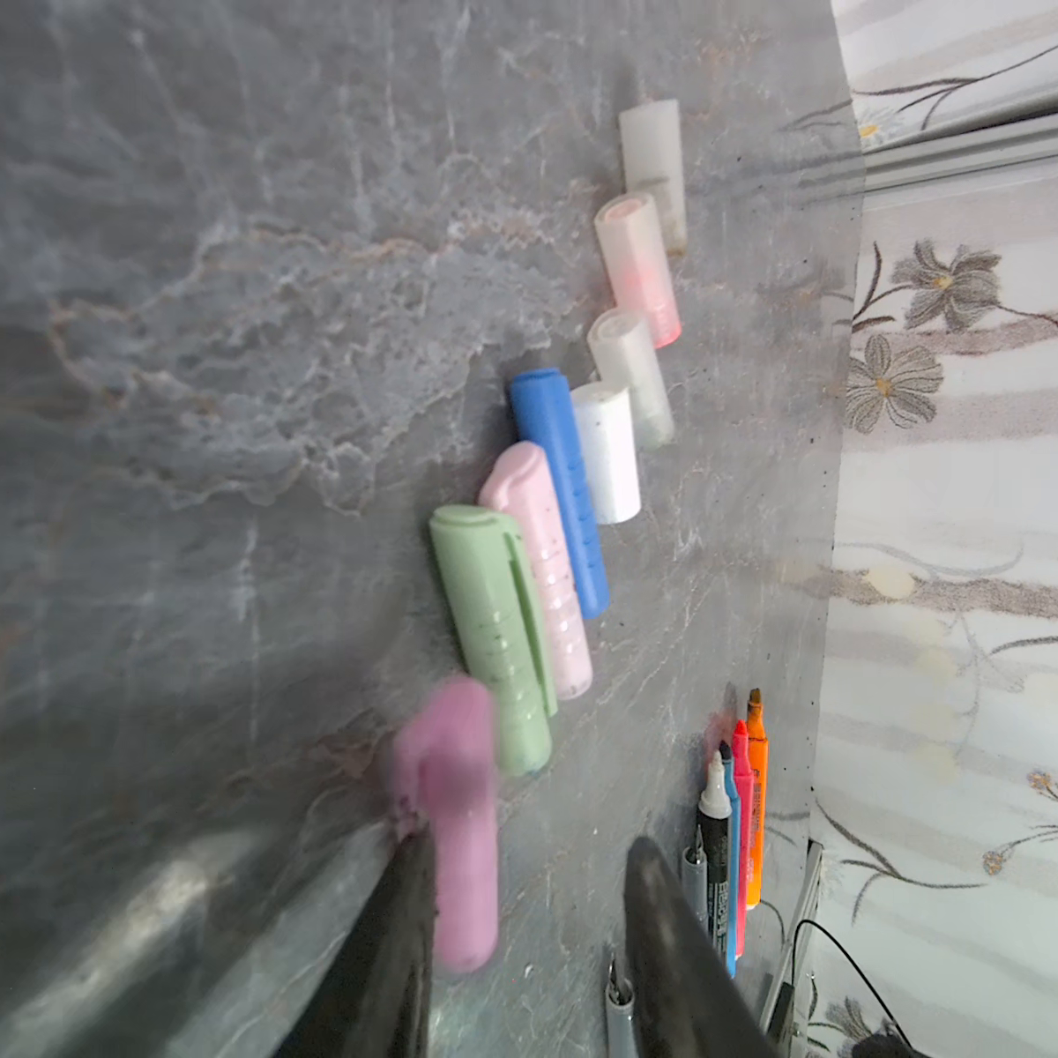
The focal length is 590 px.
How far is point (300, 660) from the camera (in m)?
0.089
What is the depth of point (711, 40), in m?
0.206
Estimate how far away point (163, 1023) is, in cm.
7.6
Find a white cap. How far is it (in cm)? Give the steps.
Location: (622, 346)
Edges: (609, 309), (655, 447)
Apparent size = √((655 - 609)² + (447 - 309)²) = 145 px
Real size ≈ 3.7 cm
Distance from the camera = focal length · real size / apparent size = 590 · 3.7 / 145 = 15.1 cm
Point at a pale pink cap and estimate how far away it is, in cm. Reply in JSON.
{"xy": [629, 222], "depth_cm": 14.5}
